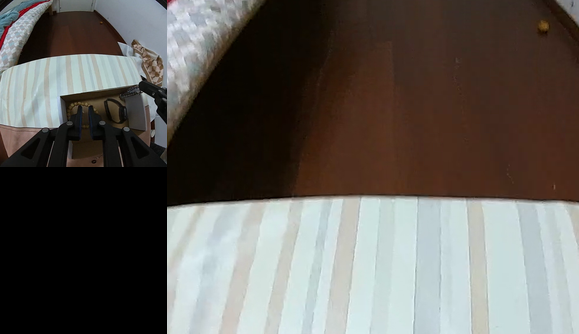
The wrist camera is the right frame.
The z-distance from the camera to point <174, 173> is 105.7 centimeters.
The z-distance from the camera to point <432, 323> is 21.7 centimeters.
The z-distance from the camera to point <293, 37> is 153.1 centimeters.
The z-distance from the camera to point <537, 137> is 94.6 centimeters.
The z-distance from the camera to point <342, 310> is 23.2 centimeters.
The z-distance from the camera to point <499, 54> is 124.6 centimeters.
